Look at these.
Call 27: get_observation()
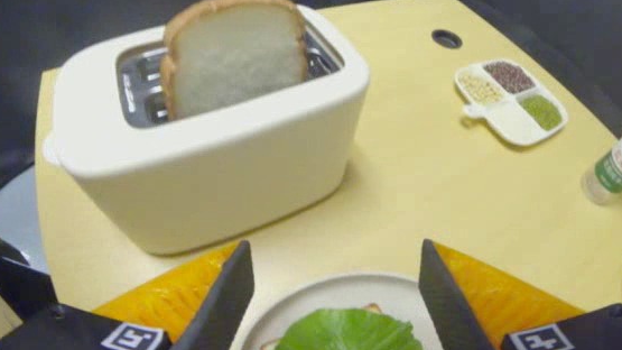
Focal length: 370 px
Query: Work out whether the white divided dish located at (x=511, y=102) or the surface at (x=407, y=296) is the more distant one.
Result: white divided dish located at (x=511, y=102)
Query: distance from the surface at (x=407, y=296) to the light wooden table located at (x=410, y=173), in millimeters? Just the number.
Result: 159
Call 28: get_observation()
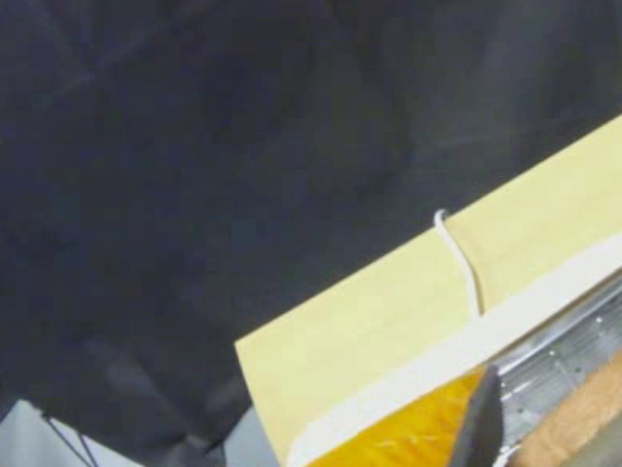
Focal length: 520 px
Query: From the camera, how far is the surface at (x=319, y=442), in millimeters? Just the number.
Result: 191
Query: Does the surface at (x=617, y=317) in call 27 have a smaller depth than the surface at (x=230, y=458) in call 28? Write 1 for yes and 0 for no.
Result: 1
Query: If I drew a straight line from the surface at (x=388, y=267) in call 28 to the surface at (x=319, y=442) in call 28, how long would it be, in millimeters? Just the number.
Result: 266
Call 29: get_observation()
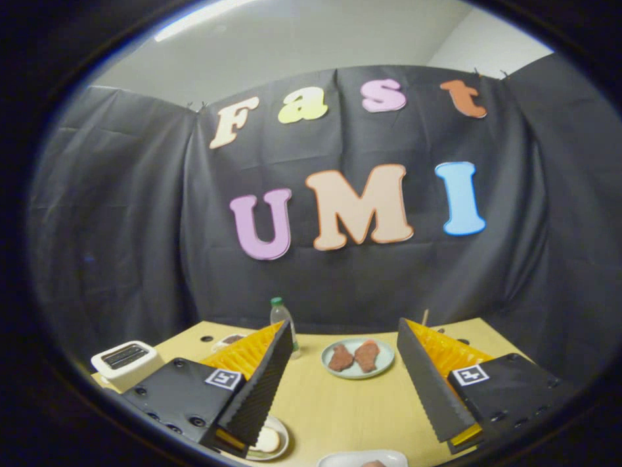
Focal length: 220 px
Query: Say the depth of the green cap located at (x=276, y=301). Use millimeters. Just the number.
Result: 559
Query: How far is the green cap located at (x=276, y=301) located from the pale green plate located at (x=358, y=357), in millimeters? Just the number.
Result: 293
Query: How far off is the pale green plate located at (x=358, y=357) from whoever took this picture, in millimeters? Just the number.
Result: 496
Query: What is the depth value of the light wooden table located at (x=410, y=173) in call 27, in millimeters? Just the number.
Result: 392
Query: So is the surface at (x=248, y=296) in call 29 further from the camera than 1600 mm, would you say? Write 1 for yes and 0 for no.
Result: 0
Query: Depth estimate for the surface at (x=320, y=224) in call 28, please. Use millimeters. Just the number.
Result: 736
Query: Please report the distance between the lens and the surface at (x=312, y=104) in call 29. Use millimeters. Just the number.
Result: 833
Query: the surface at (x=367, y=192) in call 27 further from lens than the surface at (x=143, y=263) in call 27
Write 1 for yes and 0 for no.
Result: 1
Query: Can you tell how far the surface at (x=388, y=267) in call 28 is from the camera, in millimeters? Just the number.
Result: 440
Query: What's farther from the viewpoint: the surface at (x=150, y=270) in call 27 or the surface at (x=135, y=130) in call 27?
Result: surface at (x=150, y=270) in call 27
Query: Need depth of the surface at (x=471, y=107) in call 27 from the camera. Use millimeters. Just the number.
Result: 427
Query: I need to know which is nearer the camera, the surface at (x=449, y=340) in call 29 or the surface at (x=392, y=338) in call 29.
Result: surface at (x=449, y=340) in call 29
